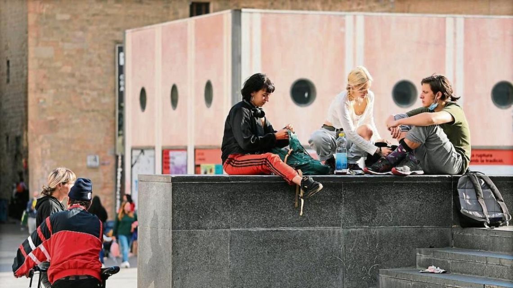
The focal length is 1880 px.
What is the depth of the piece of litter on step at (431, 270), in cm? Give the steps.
Opposite edges: (419, 270), (447, 271)
Real size across the line of sight ≈ 26.9 cm
Apparent size = sqrt((447 - 419)^2 + (271 - 270)^2) = 28 px
Distance from the camera = focal length * real size / apparent size = 1880 * 26.9 / 28 = 1806.1 cm
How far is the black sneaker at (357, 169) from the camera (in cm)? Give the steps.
Opposite edges: (348, 170), (363, 170)
Real size across the line of sight ≈ 16.6 cm
Apparent size = 363 - 348 = 15 px
Distance from the camera = focal length * real size / apparent size = 1880 * 16.6 / 15 = 2080.5 cm
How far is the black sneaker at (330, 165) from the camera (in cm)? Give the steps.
Opposite edges: (331, 155), (331, 174)
Real size across the line of sight ≈ 20.5 cm
Apparent size = 174 - 155 = 19 px
Distance from the camera = focal length * real size / apparent size = 1880 * 20.5 / 19 = 2028.4 cm
